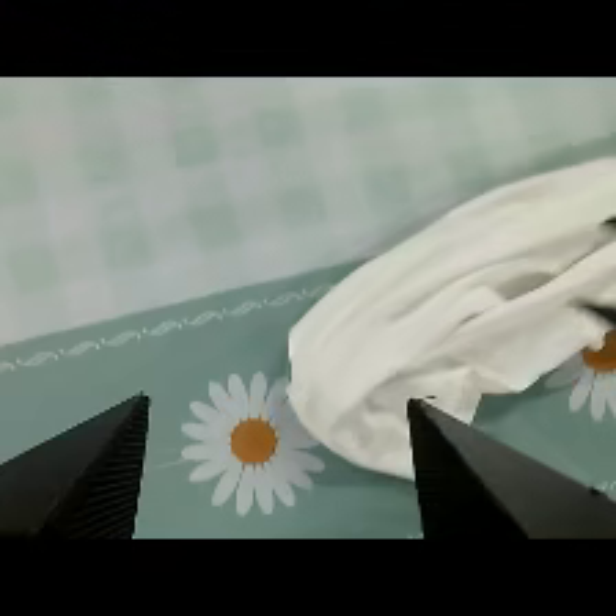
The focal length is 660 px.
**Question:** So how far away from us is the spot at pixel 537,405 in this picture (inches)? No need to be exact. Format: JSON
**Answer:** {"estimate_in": 22}

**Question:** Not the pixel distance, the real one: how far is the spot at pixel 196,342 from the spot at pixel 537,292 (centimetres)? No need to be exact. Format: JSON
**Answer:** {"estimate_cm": 30}

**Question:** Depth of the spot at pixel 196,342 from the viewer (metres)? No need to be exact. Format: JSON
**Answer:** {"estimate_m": 0.55}

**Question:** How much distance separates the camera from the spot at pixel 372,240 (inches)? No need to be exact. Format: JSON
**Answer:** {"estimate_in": 23}

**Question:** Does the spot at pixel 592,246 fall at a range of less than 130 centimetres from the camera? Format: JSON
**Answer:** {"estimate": true}

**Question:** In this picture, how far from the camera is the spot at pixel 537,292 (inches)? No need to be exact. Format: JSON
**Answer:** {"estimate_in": 23}

